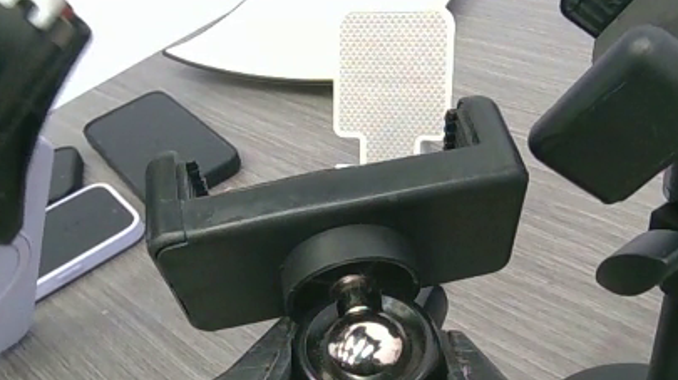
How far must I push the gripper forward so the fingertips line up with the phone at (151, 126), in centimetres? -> Approx. 33.4 centimetres
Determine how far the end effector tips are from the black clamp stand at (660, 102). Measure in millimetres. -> Approx. 78 millimetres
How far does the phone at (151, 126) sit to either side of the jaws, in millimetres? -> Left by 181 millimetres
